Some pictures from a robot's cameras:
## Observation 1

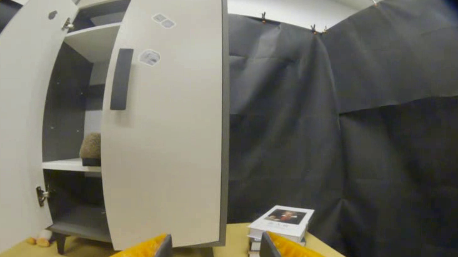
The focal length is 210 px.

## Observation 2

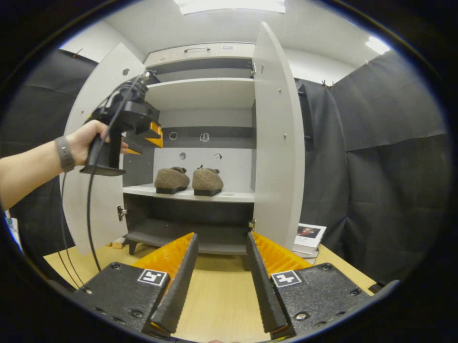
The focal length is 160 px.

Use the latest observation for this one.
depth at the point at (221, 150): 711 millimeters.
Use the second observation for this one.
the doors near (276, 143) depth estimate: 259 millimeters.
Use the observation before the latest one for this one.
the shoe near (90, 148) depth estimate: 342 millimeters.
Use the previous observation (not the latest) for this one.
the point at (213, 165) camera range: 426 millimeters.
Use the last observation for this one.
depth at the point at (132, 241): 426 millimeters.
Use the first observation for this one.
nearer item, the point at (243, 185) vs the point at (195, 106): The point at (195, 106).
